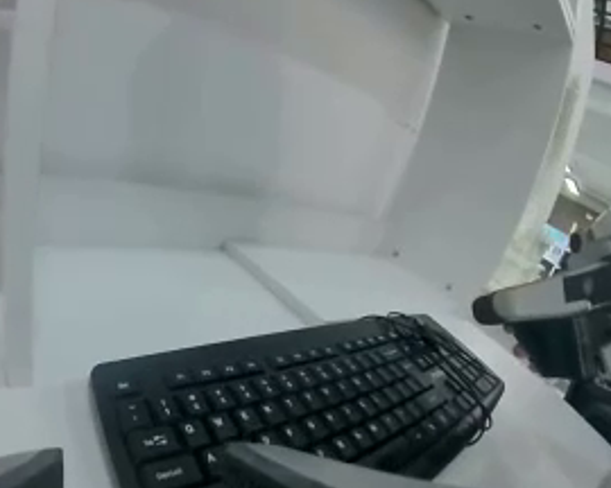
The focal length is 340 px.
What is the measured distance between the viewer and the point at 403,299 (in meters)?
0.579

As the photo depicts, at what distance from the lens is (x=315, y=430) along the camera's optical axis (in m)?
0.207

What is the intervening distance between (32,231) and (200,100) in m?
0.324

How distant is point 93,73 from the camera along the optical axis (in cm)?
29.9

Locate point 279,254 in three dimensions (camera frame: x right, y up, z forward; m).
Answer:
(-0.038, -0.015, 0.533)

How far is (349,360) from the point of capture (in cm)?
30.1

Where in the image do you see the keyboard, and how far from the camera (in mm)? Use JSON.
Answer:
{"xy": [299, 396], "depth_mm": 232}

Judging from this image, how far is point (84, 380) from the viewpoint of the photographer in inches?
6.96

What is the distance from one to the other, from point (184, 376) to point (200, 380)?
0.011 meters

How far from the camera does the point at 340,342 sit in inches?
12.75

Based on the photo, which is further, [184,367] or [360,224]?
[360,224]

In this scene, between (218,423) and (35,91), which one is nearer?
(35,91)

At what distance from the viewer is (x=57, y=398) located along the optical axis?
153 mm

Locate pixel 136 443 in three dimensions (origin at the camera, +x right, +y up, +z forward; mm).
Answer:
(-75, -100, 136)

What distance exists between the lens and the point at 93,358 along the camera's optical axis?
199 millimetres

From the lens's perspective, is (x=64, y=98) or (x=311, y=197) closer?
(x=64, y=98)

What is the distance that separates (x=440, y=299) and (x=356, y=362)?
0.444 m

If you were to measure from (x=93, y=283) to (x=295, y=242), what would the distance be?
0.364 metres
